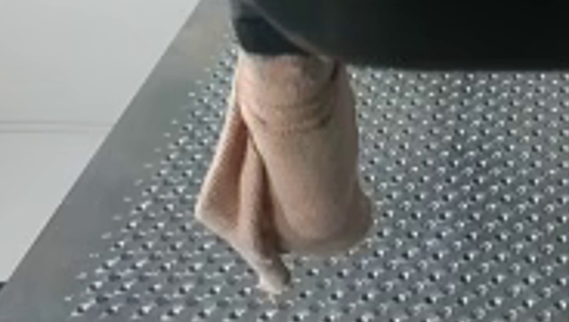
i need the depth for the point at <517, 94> 73.9 cm
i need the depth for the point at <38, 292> 64.5 cm
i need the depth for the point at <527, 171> 65.7 cm
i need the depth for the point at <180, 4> 178.7 cm
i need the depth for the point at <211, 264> 63.6 cm
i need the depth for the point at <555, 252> 58.7 cm
